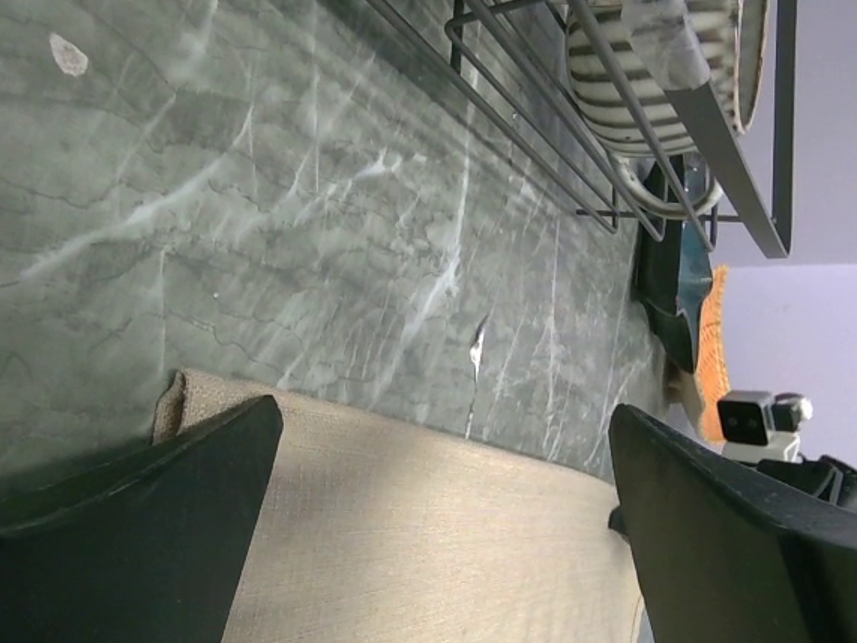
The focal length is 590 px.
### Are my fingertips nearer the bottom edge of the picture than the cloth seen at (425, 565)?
No.

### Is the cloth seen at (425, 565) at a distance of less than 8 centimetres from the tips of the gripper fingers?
No.

